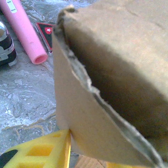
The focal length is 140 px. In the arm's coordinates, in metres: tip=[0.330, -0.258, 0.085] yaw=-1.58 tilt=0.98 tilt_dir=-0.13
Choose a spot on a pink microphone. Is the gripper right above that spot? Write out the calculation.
Pink microphone: at (23, 31)
Where the gripper would land: (75, 146)
Gap right in the image ≈ -0.077 m
Gap up in the image ≈ 0.131 m
Image right, in the arm's axes = (cos(yaw), sin(yaw)) = (cos(-1.58), sin(-1.58)) = (-0.009, -1.000)
Image up, in the arm's axes = (-sin(yaw), cos(yaw)) = (1.000, -0.009)
Move = gap right × image right + gap up × image up = -0.077 × (-0.009, -1.000) + 0.131 × (1.000, -0.009) = (0.132, 0.076) m
Target = tip + move = (0.330, -0.258) + (0.132, 0.076) = (0.462, -0.182) m
Distance to move = √(0.132² + 0.076²) = 0.152 m
Lined up (within 0.02 m)? 0.152 ≥ 0.02, so no
